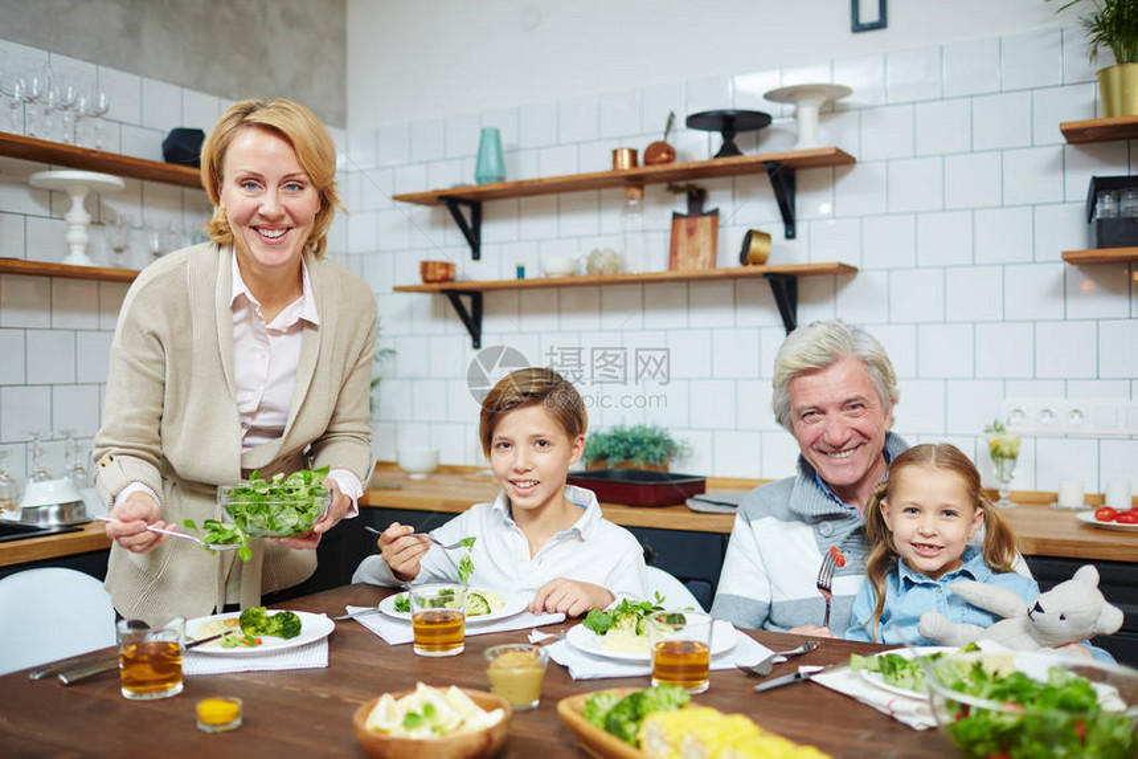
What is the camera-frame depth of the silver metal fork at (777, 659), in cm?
128.7
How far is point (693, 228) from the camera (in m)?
3.213
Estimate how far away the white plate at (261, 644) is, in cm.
142.3
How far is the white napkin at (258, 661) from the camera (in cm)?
133.1
